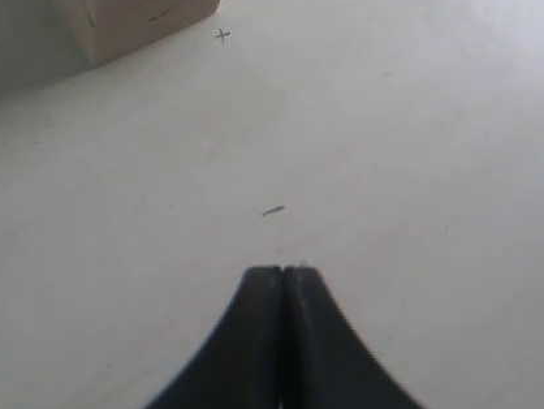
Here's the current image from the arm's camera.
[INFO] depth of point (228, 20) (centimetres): 36.7
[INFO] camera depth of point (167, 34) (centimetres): 35.1
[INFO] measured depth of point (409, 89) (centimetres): 39.0
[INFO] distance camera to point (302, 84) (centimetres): 37.1
